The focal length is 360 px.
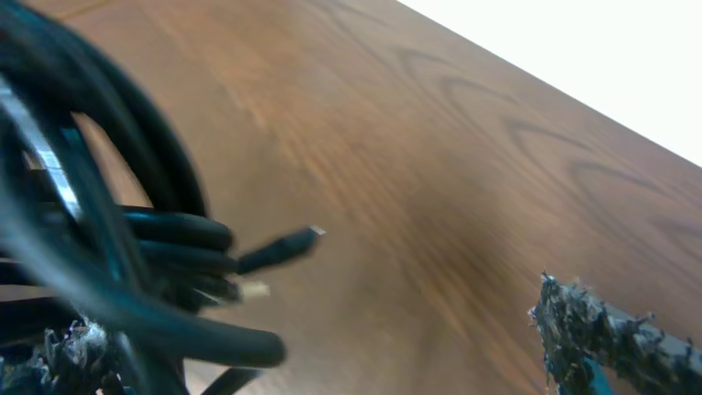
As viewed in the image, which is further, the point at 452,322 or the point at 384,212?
the point at 384,212

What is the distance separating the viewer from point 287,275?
0.37 m

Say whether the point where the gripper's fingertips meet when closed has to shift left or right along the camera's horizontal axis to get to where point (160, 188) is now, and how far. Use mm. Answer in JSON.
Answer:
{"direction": "left", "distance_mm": 43}

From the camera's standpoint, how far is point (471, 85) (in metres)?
0.51

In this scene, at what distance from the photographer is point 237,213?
16.31 inches

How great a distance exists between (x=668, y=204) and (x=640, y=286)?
0.12 meters

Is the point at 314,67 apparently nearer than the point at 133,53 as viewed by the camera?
Yes

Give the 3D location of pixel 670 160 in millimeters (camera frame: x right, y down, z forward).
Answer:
(384, -42, 420)

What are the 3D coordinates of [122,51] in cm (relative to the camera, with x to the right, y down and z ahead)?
(-38.1, -24.5, 59.5)

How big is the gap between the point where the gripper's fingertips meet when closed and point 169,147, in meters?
0.06

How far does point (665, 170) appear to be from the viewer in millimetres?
414

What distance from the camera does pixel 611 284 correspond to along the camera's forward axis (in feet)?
1.14

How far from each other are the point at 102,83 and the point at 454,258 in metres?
0.35

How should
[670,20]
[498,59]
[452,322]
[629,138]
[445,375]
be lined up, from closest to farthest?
[445,375] < [452,322] < [670,20] < [629,138] < [498,59]

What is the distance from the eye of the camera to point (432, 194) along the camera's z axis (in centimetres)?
41.3

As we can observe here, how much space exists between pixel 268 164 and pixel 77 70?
1.285 feet

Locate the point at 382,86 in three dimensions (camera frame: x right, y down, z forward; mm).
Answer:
(50, -159, 515)

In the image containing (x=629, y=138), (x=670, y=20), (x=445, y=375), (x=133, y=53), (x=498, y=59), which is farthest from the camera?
(x=133, y=53)

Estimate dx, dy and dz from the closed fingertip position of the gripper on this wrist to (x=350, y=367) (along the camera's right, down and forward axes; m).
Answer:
(0.002, 0.120, 0.227)

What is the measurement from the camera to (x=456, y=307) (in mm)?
344

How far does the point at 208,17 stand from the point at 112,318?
0.70 meters

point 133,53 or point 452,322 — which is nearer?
point 452,322

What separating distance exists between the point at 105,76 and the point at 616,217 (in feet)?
1.53

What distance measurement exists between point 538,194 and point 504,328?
6.39 inches

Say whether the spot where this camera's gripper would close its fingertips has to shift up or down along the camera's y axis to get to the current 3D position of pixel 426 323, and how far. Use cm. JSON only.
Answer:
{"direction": "down", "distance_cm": 8.6}

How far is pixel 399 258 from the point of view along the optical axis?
37.5 centimetres

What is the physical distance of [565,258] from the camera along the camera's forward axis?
0.36 meters
